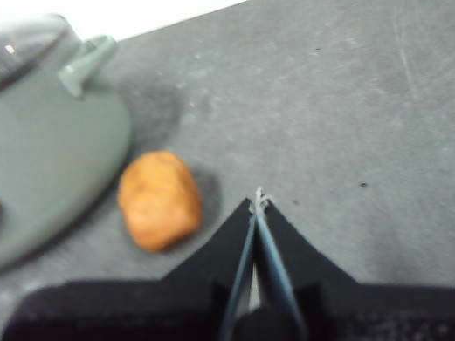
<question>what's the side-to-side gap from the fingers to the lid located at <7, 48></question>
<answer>Left: 267 millimeters.</answer>
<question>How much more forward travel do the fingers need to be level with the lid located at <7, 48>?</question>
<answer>307 millimeters.</answer>
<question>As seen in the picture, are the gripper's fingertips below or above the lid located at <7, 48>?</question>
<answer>Below.</answer>
